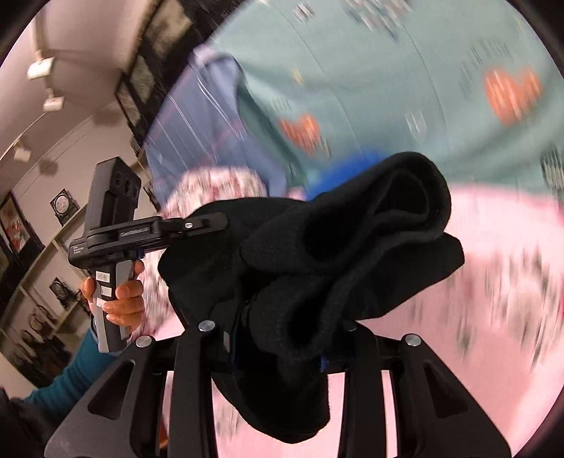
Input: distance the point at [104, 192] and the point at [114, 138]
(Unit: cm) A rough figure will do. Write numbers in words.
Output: Two hundred eighty-seven centimetres.
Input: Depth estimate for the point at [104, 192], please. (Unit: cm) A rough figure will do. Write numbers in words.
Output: Sixteen centimetres.
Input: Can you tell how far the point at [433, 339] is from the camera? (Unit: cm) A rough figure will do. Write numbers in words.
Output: Twenty-four centimetres.
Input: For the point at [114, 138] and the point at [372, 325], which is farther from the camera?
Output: The point at [114, 138].
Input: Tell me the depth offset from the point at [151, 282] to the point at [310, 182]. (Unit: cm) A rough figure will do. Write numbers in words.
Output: Eighteen centimetres.
